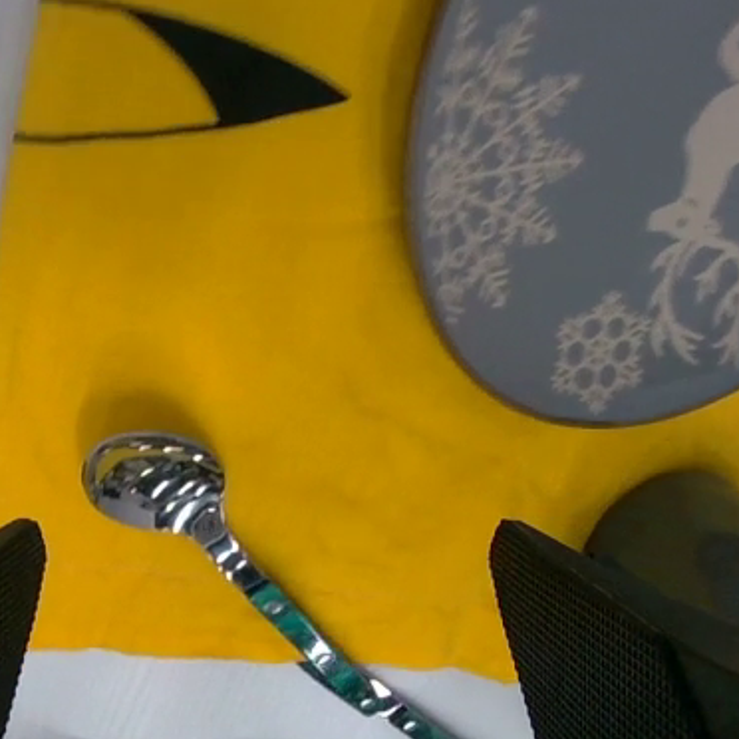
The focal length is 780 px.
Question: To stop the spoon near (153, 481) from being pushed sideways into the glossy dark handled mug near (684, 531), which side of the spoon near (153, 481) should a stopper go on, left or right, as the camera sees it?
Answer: right

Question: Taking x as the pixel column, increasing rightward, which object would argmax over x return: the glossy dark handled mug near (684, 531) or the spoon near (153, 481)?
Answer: the glossy dark handled mug

